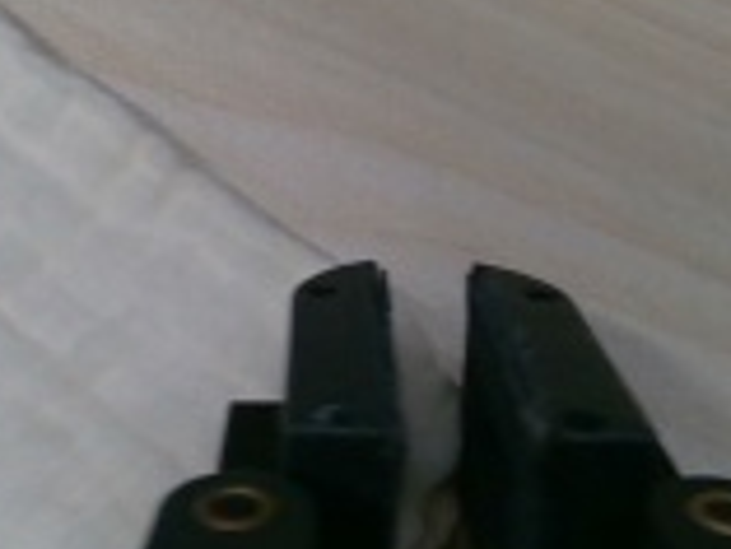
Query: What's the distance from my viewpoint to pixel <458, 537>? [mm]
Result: 91 millimeters
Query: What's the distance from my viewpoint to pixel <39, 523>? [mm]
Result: 98 millimeters
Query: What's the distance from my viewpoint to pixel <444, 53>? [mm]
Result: 137 millimeters
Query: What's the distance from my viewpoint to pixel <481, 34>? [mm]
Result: 138 millimeters
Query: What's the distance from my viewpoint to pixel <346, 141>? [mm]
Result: 132 millimeters
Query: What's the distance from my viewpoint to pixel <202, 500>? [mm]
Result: 69 millimeters
